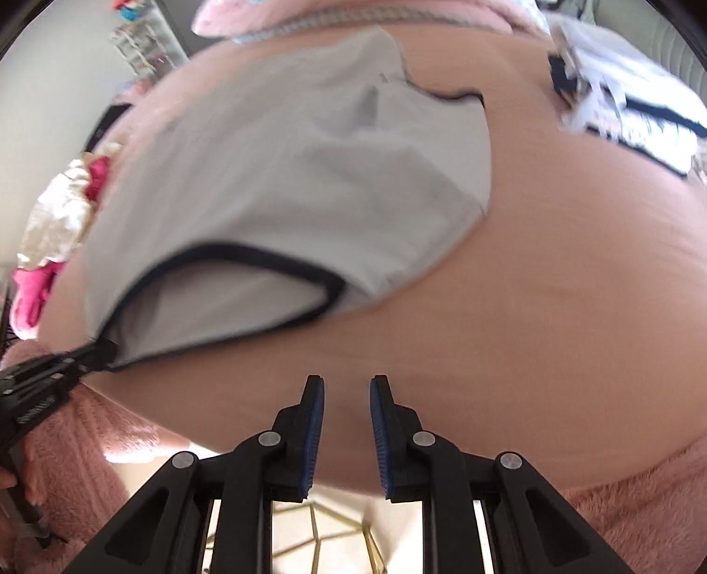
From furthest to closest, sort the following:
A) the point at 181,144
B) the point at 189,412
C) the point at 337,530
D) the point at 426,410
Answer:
1. the point at 337,530
2. the point at 181,144
3. the point at 189,412
4. the point at 426,410

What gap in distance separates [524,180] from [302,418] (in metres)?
0.211

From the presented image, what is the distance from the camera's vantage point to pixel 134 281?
173 millimetres

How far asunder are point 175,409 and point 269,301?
9.9 cm

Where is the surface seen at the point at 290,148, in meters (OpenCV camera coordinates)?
(-0.047, -0.106, 0.196)

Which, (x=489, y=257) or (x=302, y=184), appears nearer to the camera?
(x=489, y=257)

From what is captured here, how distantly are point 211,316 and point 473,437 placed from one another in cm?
16.5

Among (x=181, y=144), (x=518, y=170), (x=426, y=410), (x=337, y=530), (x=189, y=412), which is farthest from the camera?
(x=337, y=530)

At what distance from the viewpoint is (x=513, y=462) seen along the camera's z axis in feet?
0.194

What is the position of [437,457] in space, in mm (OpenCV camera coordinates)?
(22, 44, 64)

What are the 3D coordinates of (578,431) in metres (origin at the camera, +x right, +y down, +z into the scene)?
(0.116, 0.071, 0.099)

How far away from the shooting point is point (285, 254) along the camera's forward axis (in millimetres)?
161

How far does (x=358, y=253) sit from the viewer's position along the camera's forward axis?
0.159m

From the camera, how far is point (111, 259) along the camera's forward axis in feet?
0.660

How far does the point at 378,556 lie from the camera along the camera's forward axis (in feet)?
1.253

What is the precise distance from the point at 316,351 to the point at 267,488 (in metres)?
0.091

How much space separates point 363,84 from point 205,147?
0.590ft

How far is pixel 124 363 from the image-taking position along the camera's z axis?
162mm

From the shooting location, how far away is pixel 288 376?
147 mm

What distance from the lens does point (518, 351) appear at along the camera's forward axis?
12.7 cm

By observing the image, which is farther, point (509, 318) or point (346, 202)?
point (346, 202)

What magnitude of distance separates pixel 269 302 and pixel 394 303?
0.233 ft
